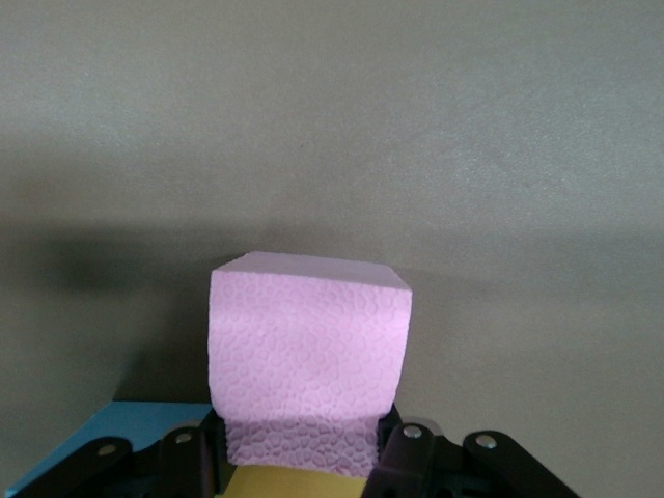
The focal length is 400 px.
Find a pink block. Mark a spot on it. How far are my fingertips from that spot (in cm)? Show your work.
Where the fingertips would meet: pixel (307, 396), depth ≈ 16.4 cm
Pink block: pixel (308, 358), depth ≈ 11.8 cm
Ahead = object depth - fingertip depth = 11.8 - 16.4 = -4.6 cm
Right of the fingertips ≈ 0.3 cm
Down from the fingertips ≈ -2.8 cm
Straight-line distance = sqrt(ahead^2 + right^2 + down^2) = sqrt((-4.6)^2 + 0.3^2 + (-2.8)^2) = 5.4 cm
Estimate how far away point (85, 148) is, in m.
0.177
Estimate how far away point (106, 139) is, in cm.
17.6
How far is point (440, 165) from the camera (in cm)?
17.5
